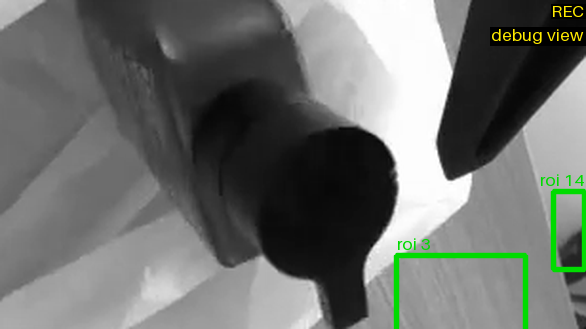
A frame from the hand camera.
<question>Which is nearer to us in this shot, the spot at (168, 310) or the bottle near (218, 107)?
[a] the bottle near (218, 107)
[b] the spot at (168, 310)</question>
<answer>a</answer>
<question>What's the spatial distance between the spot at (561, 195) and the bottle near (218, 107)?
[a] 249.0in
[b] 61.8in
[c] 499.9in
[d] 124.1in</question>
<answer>b</answer>
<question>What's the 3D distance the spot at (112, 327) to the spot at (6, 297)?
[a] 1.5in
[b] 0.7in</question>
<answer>a</answer>
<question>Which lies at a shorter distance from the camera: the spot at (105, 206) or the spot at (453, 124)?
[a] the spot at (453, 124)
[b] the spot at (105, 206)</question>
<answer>a</answer>
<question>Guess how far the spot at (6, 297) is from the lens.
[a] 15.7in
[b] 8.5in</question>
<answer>b</answer>
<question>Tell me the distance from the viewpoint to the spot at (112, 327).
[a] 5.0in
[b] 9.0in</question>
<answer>b</answer>
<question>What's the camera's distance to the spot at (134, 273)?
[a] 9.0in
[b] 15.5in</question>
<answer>a</answer>
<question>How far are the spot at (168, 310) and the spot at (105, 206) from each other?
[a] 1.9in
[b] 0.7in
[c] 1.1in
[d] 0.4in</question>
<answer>a</answer>
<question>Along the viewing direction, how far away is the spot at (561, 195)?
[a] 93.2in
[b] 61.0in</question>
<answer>b</answer>
